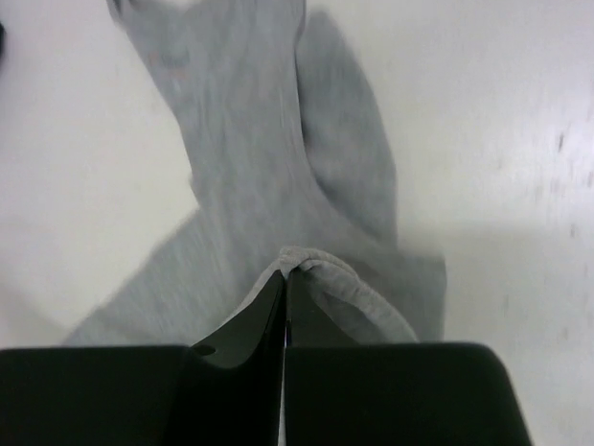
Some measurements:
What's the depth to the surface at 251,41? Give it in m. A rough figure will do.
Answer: Approximately 0.25 m.
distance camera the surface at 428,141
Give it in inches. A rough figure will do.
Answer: It's 8 in away.
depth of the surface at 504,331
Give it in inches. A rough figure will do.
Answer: 7 in.
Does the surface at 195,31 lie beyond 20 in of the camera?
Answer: No
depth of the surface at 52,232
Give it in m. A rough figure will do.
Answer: About 0.38 m.
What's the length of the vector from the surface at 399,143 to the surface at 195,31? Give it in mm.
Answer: ~176 mm
